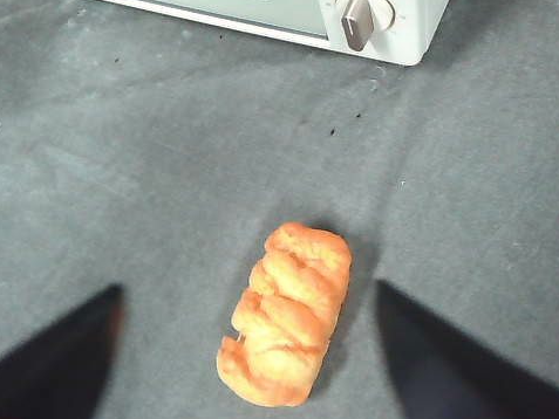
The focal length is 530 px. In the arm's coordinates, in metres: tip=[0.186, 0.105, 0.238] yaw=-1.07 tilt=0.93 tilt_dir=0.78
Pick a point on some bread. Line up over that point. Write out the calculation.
Bread: at (286, 311)
Spot straight below the gripper: (374, 399)
Error right in the image: about -0.038 m
Error up in the image: about 0.041 m
Image right, in the arm's axes = (cos(yaw), sin(yaw)) = (cos(-1.07), sin(-1.07)) = (0.480, -0.877)
Image up, in the arm's axes = (-sin(yaw), cos(yaw)) = (0.877, 0.480)
Move = error right * image right + error up * image up = -0.038 * (0.480, -0.877) + 0.041 * (0.877, 0.480) = (0.018, 0.053) m
Goal = tip + move = (0.186, 0.105) + (0.018, 0.053) = (0.204, 0.158) m
Distance to move = sqrt(0.018^2 + 0.053^2) = 0.056 m
Lined up before the move (within 0.02 m)? 0.056 >= 0.02, so no
